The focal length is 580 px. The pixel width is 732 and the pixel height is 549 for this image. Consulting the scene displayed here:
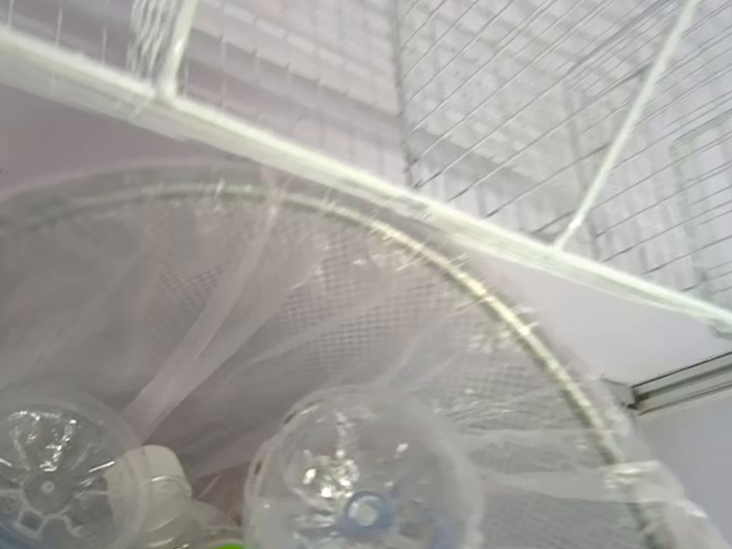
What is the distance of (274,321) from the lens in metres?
0.188

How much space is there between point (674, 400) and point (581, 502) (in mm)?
636

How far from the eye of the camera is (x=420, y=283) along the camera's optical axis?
194 millimetres

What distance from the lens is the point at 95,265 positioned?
0.135 m

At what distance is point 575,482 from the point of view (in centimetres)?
20.5

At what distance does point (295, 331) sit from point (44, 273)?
3.47 inches

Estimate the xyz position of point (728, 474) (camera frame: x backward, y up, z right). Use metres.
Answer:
(-0.710, -0.215, 0.395)

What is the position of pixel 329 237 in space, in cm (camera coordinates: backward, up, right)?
(-17.8, 1.0, -1.2)

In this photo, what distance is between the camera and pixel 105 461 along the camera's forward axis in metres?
0.183

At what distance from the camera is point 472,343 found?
199 millimetres

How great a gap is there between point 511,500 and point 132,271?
6.00 inches

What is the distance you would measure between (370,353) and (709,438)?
26.54 inches

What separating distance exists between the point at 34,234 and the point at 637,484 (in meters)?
0.193

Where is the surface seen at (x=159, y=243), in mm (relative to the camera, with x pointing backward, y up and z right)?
(-147, 8, -54)

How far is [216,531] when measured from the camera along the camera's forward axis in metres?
0.174

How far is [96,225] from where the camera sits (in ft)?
0.429

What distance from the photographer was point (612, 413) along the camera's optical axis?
0.207 metres
